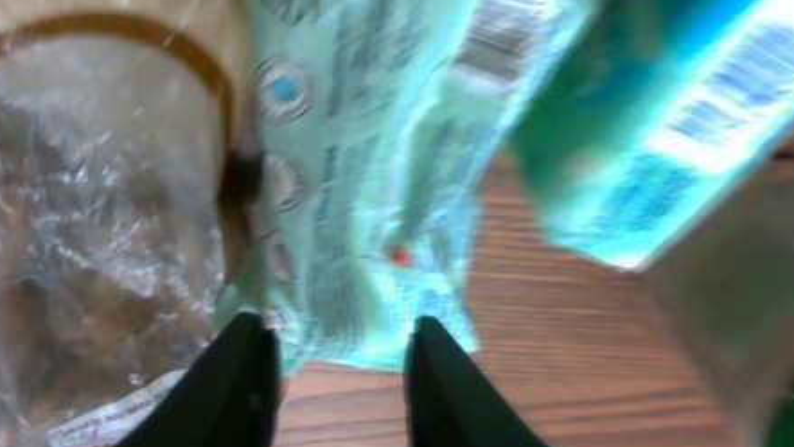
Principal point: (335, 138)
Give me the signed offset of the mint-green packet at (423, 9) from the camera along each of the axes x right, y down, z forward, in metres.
(0.016, -0.023, 0.105)
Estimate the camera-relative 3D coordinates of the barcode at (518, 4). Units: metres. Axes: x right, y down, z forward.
(0.033, -0.024, 0.105)
